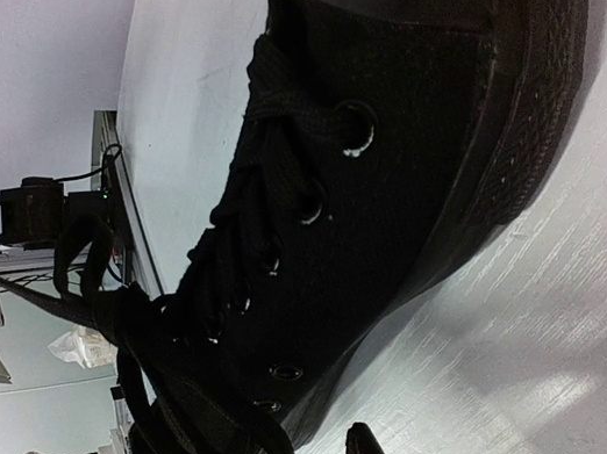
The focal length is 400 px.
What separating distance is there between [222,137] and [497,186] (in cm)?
17.7

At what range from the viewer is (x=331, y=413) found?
150mm

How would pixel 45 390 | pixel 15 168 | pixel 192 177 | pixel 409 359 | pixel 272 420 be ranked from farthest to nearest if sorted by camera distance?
pixel 45 390, pixel 15 168, pixel 192 177, pixel 409 359, pixel 272 420

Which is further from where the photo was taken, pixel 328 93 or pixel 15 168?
pixel 15 168

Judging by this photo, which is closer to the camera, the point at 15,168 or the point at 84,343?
the point at 15,168

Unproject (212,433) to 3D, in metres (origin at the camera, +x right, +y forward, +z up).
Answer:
(-0.030, 0.118, -0.068)

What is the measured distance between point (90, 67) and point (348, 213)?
0.587 meters

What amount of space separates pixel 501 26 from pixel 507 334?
7.1 centimetres

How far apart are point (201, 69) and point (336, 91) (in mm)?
207

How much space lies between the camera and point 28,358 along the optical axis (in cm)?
133.8

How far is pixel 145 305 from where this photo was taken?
0.366ft

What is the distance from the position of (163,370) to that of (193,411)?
0.028 metres

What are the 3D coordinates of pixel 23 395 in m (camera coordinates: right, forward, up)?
(-1.301, 1.433, -0.774)

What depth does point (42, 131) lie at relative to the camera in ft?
1.738

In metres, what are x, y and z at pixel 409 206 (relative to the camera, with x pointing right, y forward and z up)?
(0.018, 0.068, 0.004)

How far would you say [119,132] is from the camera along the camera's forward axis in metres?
0.556

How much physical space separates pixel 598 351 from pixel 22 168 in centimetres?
72.5

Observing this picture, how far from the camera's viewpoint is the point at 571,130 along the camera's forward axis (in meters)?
0.071

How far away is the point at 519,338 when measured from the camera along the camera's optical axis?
8.5 centimetres

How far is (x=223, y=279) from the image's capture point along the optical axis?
98mm

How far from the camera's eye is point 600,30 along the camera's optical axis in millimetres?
61

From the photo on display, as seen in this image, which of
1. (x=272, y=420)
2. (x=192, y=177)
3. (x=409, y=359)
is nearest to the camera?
(x=272, y=420)

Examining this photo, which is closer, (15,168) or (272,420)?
(272,420)
